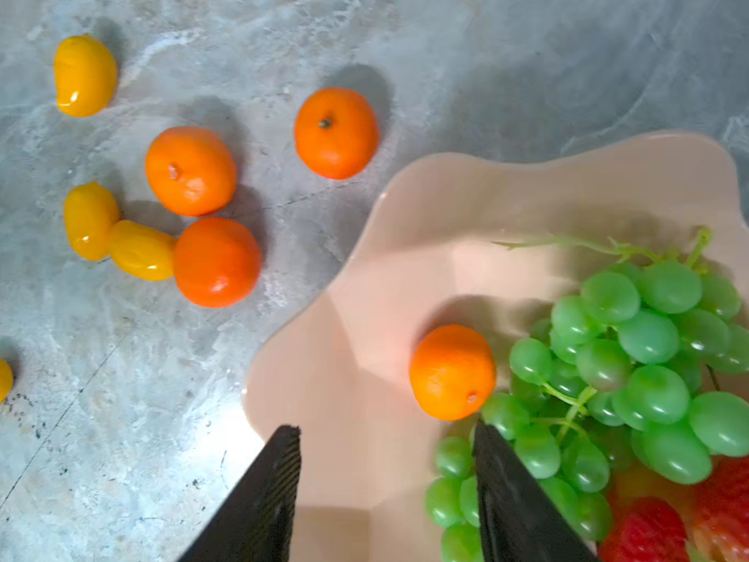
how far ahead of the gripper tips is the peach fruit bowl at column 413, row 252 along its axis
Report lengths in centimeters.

8.2

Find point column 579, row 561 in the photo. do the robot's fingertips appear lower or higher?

higher

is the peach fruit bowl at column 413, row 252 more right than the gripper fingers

yes

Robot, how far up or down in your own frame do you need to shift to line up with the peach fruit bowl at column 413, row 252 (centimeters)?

up 0.8

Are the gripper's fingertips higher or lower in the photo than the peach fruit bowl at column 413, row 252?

lower

